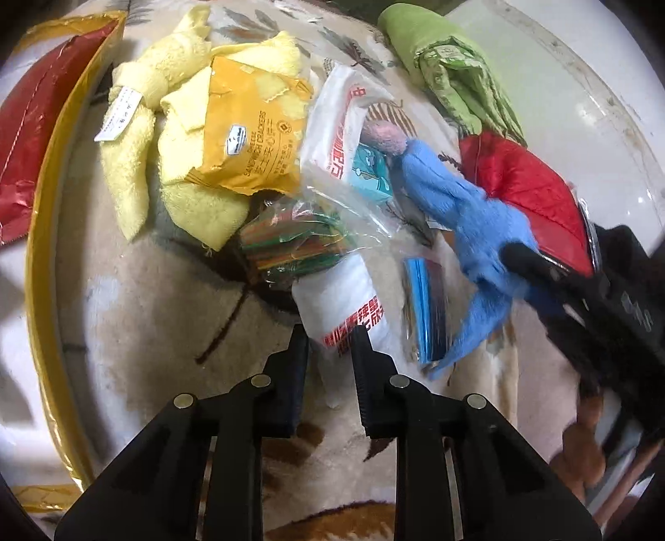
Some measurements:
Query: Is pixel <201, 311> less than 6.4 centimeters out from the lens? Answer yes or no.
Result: No.
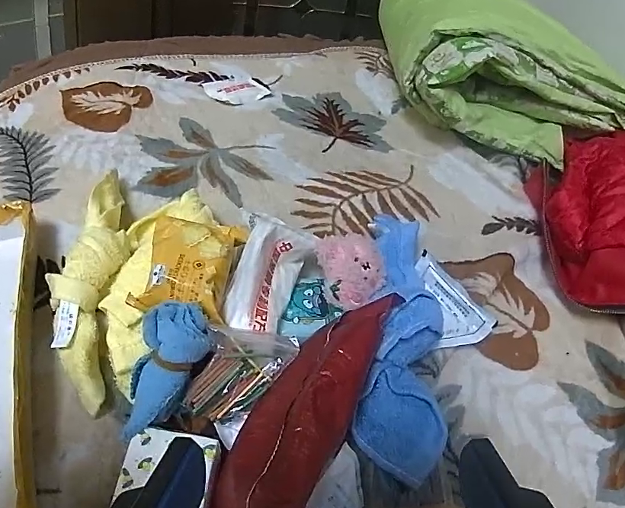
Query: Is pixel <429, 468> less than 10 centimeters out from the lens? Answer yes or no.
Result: No.
